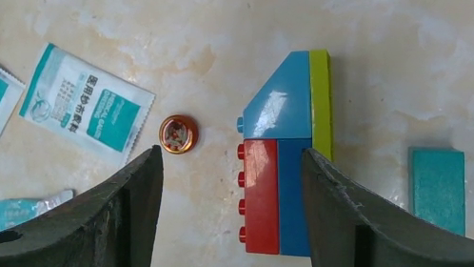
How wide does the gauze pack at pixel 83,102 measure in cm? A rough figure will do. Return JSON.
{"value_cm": 6}
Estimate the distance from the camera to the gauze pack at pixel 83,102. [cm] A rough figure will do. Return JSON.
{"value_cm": 30}
